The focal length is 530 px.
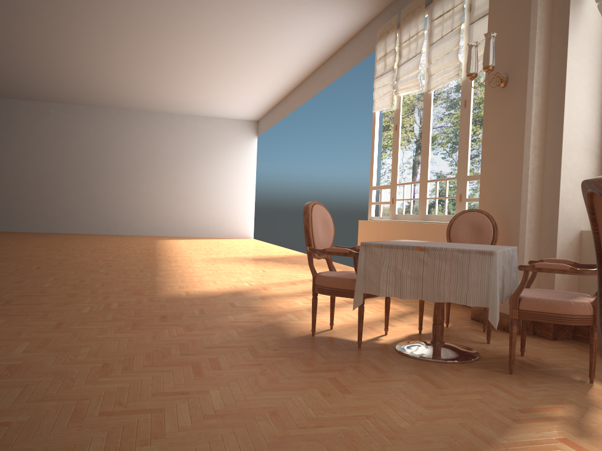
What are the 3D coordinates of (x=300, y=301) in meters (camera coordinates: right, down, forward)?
(-0.01, 0.73, 5.04)

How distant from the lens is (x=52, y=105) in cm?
1620

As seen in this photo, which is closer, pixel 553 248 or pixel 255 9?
pixel 553 248

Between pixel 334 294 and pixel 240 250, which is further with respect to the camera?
pixel 240 250

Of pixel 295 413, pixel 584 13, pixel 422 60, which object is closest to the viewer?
pixel 295 413

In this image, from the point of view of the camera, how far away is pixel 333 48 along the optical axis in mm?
9917

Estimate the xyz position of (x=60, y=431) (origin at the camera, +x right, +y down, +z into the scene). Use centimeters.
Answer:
(-87, 75, 191)

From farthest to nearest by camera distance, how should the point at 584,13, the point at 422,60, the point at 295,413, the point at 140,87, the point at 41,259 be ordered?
the point at 140,87, the point at 41,259, the point at 422,60, the point at 584,13, the point at 295,413

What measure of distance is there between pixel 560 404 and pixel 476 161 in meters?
3.35

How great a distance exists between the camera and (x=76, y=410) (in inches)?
82.7

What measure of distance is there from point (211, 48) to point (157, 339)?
8.12 meters

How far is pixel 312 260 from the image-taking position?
3.60 m

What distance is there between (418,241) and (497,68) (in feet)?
5.69

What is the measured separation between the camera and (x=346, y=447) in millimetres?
1866

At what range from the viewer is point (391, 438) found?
1.95 metres

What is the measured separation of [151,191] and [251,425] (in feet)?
51.9

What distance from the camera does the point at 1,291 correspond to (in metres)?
4.92

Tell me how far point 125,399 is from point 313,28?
786cm

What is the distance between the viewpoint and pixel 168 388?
2.41m

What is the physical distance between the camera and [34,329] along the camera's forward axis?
3.47 m

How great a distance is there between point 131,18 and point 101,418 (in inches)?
324

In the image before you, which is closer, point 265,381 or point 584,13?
point 265,381

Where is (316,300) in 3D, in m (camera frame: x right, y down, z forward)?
(0.11, 0.51, 3.58)
